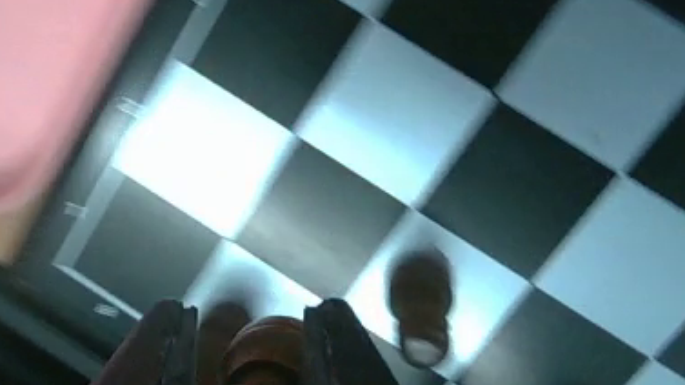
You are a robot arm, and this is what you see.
* **width of the dark brown pawn at (420,280):** 0.5 inches
